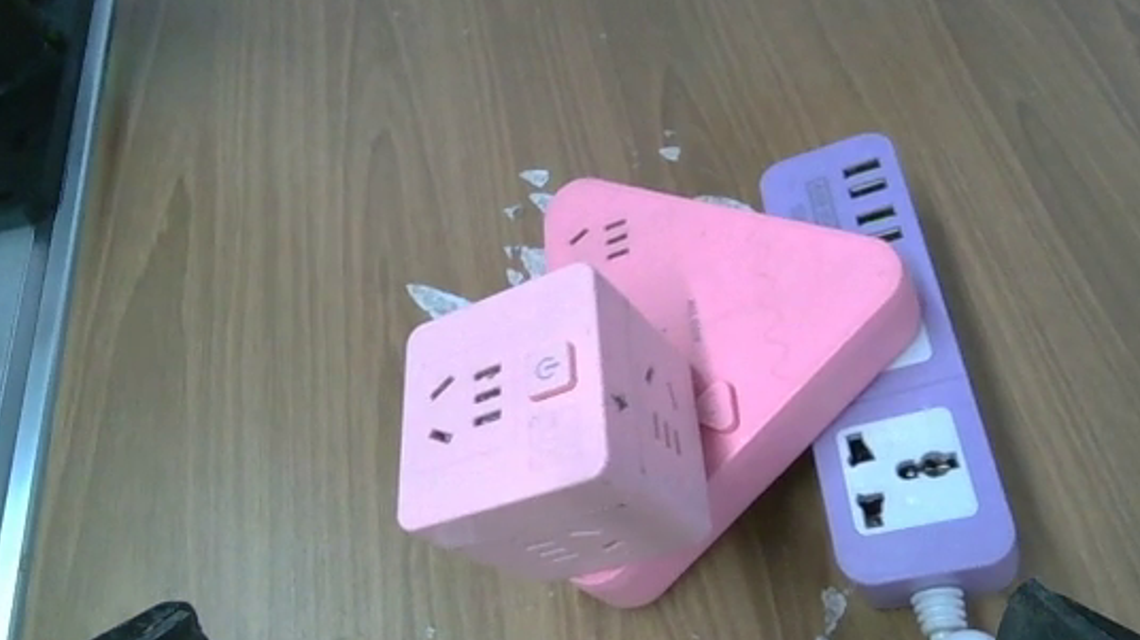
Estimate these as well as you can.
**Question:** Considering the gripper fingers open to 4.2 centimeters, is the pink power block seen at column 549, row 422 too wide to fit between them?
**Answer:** yes

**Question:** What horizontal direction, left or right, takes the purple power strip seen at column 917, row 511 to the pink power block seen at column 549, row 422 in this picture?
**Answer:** left

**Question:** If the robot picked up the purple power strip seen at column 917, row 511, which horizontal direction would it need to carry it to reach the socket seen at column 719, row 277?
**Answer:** left

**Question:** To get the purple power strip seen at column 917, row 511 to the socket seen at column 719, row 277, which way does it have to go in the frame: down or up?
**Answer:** up

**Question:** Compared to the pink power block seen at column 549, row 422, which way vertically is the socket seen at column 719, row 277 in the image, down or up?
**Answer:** up

